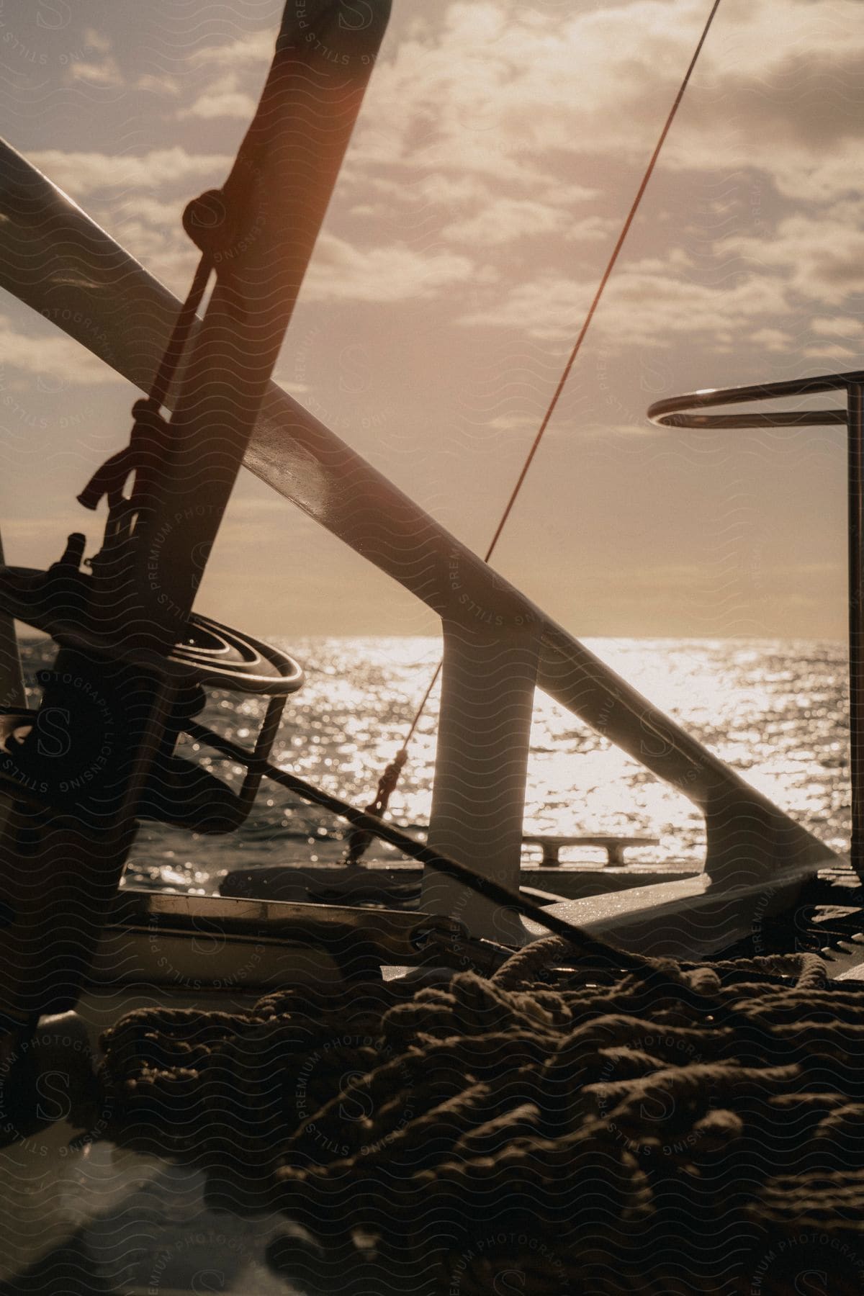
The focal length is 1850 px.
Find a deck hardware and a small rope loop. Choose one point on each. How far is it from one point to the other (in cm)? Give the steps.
Deck hardware: pixel (599, 840), depth ≈ 393.5 cm
Small rope loop: pixel (377, 806), depth ≈ 334.7 cm
Offset across the image ≈ 47.1 cm
Depth offset = 393.5 - 334.7 = 58.8 cm
Total distance = √(offset across the image² + depth offset²) = √(47.1² + 58.8²) = 75.3 cm
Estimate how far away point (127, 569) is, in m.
2.528
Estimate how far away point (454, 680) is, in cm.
302.4
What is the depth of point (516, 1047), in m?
2.277
